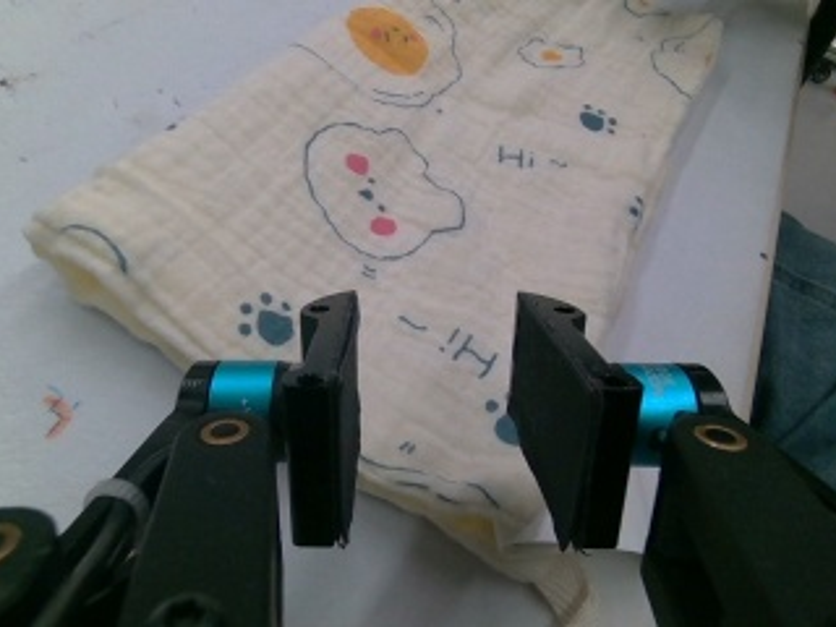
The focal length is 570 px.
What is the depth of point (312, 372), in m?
0.074
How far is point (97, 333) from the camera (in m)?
0.146
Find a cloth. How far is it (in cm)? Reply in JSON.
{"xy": [416, 168], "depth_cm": 19.0}
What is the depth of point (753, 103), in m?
0.267
